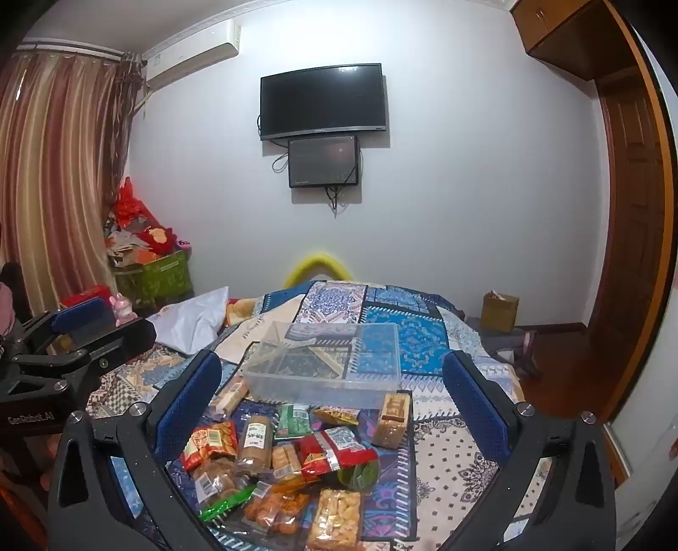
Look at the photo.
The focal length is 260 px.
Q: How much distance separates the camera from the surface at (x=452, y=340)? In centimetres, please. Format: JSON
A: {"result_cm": 59.4}
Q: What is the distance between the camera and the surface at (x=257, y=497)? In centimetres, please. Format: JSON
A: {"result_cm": 21.2}
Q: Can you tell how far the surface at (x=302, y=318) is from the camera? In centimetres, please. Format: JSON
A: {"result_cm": 68.6}
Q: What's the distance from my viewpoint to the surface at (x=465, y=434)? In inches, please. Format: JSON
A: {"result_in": 12.0}
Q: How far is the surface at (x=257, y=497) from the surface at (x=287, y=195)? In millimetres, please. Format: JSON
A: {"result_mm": 1512}
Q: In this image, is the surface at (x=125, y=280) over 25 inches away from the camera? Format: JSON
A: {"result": true}
